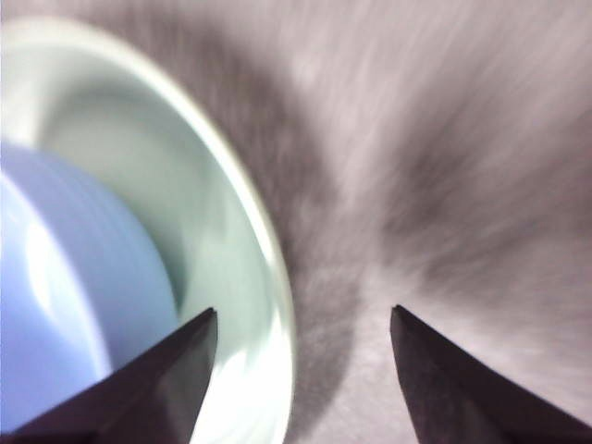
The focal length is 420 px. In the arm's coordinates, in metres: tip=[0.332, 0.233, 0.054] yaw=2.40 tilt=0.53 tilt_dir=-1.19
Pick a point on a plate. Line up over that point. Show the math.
Plate: at (85, 99)
Going straight down, the gripper lands at: (335, 299)
Error right in the image ~ -0.107 m
Error up in the image ~ 0.069 m
Image right, in the arm's axes = (cos(yaw), sin(yaw)) = (cos(2.40), sin(2.40)) = (-0.737, 0.675)
Image up, in the arm's axes = (-sin(yaw), cos(yaw)) = (-0.675, -0.737)
Move = error right * image right + error up * image up = -0.107 * (-0.737, 0.675) + 0.069 * (-0.675, -0.737) = (0.032, -0.123) m
Goal = tip + move = (0.332, 0.233) + (0.032, -0.123) = (0.364, 0.110) m
Distance to move = sqrt(0.032**2 + (-0.123)**2) = 0.127 m
Lined up to begin with (within 0.02 m)? 0.127 >= 0.02, so no
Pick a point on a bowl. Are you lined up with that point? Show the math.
Bowl: at (87, 293)
Going straight down, the gripper lands at: (335, 299)
Error right in the image ~ -0.045 m
Error up in the image ~ 0.012 m
Image right, in the arm's axes = (cos(yaw), sin(yaw)) = (cos(2.40), sin(2.40)) = (-0.737, 0.675)
Image up, in the arm's axes = (-sin(yaw), cos(yaw)) = (-0.675, -0.737)
Move = error right * image right + error up * image up = -0.045 * (-0.737, 0.675) + 0.012 * (-0.675, -0.737) = (0.025, -0.039) m
Goal = tip + move = (0.332, 0.233) + (0.025, -0.039) = (0.357, 0.194) m
Distance to move = sqrt(0.025**2 + (-0.039)**2) = 0.046 m
Lined up (within 0.02 m)? 0.046 >= 0.02, so no
